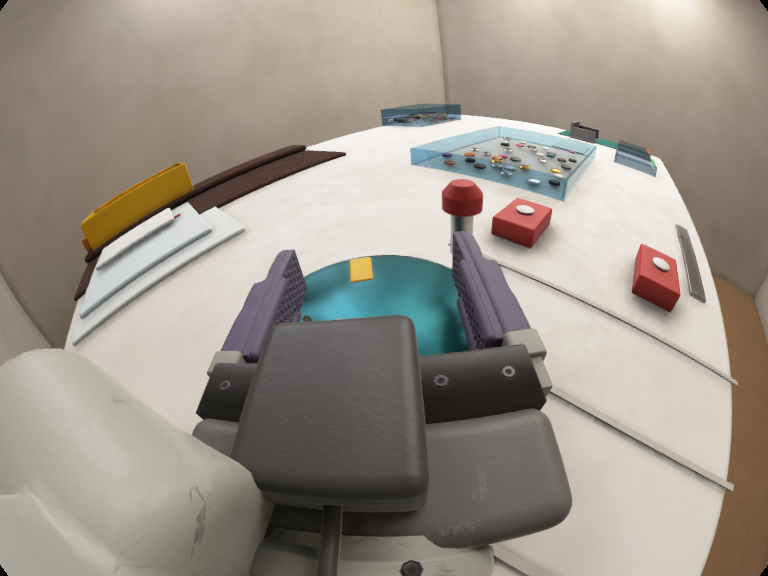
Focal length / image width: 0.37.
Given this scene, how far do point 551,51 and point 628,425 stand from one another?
2.395 metres

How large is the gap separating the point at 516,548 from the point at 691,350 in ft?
0.863

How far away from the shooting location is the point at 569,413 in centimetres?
16.4

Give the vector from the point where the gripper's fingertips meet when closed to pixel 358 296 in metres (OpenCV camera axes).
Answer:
(-0.011, 0.020, 0.019)

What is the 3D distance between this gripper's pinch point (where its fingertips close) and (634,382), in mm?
236

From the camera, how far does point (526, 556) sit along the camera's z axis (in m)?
0.097

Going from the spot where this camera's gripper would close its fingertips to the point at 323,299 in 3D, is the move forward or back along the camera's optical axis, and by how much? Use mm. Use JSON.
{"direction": "forward", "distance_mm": 21}

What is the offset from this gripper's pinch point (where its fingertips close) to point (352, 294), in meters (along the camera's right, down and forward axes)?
(-0.015, 0.019, 0.021)

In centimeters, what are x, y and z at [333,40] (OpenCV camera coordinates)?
(-31.6, -154.7, 129.2)

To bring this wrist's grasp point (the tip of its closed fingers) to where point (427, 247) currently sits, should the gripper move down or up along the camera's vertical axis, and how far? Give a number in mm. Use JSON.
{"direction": "up", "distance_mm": 36}

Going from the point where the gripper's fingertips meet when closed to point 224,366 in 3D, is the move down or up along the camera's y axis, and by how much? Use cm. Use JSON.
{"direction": "down", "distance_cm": 4.0}

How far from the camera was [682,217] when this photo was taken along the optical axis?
1.218 feet

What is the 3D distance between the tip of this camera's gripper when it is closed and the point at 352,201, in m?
0.375

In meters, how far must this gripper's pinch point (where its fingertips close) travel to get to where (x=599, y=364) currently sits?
0.207

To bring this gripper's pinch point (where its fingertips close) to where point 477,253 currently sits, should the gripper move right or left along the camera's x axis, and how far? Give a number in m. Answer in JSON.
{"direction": "right", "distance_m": 0.048}

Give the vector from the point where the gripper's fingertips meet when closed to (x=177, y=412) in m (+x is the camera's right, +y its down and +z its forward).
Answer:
(-0.184, 0.129, 0.039)

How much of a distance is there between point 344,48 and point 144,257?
176.9 centimetres

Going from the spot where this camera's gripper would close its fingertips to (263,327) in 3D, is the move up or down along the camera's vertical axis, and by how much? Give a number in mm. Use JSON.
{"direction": "down", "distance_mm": 31}

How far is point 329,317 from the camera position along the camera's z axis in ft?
0.541

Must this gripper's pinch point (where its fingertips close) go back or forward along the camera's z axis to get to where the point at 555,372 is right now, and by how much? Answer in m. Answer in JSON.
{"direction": "forward", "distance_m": 0.036}
